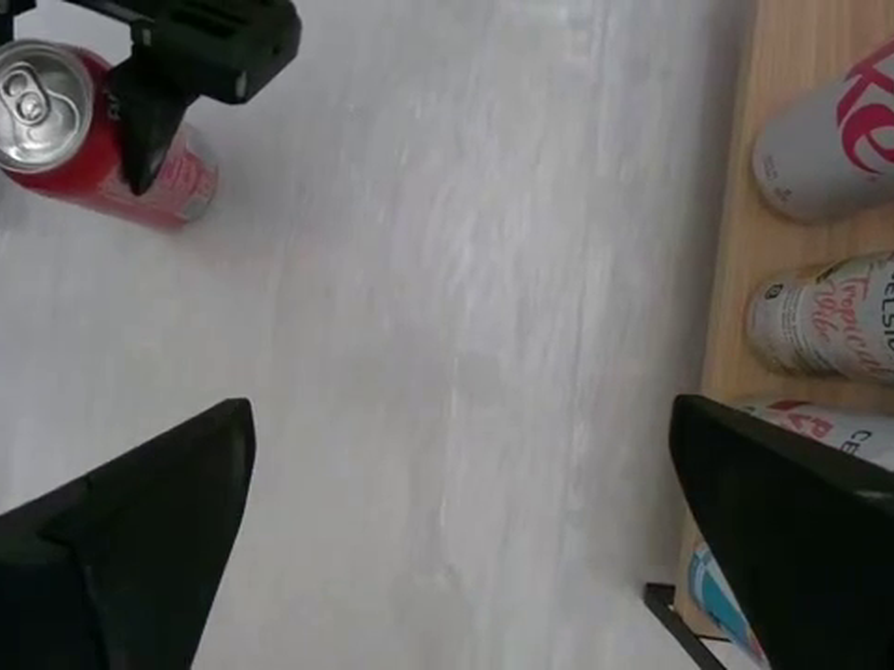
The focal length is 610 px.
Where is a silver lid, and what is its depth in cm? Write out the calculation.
Pixel: (28, 95)
Opposite edges: (17, 169), (40, 41)
Apparent size = √((40 - 17)² + (169 - 41)²) = 130 px
Real size ≈ 4.9 cm
Distance = focal length · real size / apparent size = 610 · 4.9 / 130 = 23.0 cm
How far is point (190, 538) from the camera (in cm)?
8.2
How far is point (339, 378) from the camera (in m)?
0.361
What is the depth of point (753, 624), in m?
0.087
